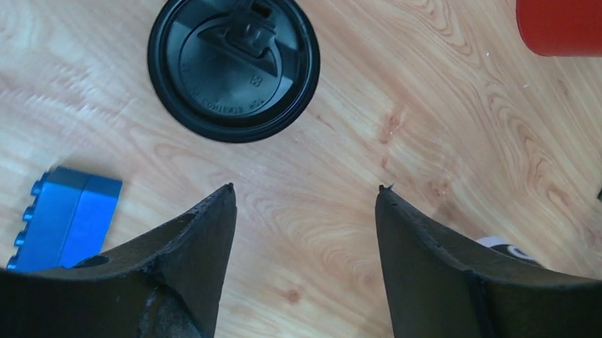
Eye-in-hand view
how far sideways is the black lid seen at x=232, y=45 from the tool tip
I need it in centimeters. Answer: Left 4.1 centimeters.
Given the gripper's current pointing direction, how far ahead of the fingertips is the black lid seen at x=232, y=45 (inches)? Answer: Approximately 3.6 inches.
